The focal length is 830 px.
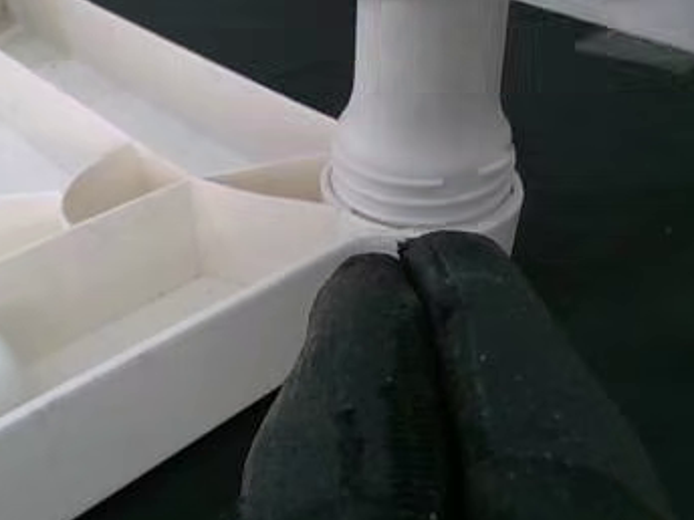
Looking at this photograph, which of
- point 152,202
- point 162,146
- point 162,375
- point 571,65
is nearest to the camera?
point 162,375

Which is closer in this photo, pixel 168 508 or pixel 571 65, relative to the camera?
pixel 168 508

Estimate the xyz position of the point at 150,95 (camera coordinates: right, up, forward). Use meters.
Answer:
(-0.083, 0.070, 0.342)

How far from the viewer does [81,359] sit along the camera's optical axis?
0.737 feet

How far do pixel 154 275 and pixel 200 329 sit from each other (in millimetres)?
59

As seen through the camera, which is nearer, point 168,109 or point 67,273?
point 67,273

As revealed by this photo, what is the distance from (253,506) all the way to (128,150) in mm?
204

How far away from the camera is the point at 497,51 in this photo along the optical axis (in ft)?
0.68

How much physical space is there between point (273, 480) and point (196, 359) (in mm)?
125

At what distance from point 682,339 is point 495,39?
0.11 metres

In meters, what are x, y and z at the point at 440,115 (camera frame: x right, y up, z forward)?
(0.024, 0.037, 0.208)

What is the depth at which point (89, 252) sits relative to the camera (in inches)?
8.76

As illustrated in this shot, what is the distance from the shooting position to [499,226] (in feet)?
0.72

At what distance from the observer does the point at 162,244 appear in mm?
237

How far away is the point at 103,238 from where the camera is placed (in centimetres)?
22.4

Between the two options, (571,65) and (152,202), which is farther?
(571,65)

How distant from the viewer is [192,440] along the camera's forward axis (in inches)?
7.65

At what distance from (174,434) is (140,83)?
0.20 m

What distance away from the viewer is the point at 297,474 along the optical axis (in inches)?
2.54

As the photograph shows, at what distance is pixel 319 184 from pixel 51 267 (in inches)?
3.19

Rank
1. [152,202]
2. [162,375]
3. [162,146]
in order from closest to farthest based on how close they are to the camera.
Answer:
[162,375] → [152,202] → [162,146]

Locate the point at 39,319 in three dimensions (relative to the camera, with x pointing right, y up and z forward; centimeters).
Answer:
(-8.1, -1.6, 21.8)

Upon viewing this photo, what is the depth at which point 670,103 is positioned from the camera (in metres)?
0.36
